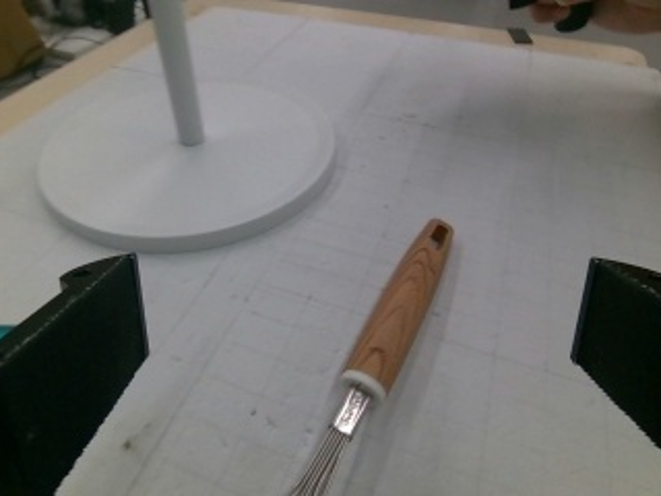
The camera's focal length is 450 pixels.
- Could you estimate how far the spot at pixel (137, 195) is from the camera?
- approx. 277 millimeters
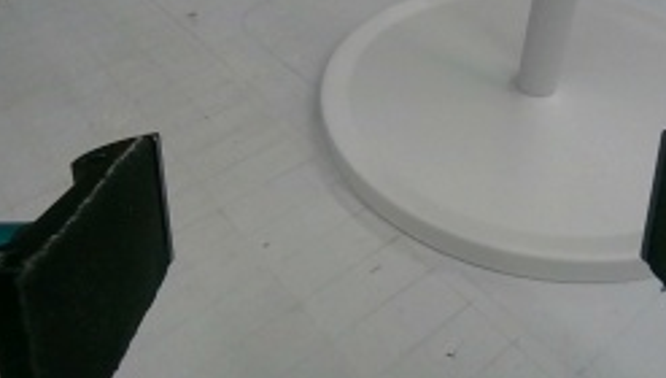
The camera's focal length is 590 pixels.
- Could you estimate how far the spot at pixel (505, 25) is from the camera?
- approx. 315 millimeters
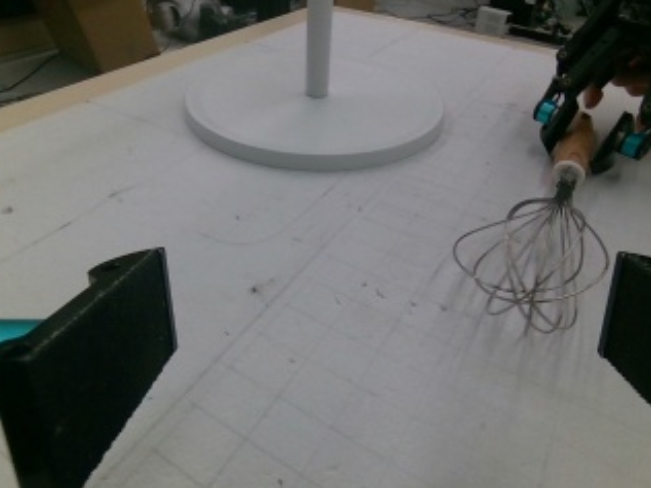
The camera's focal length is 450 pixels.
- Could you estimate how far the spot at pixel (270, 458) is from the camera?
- approx. 154 millimeters
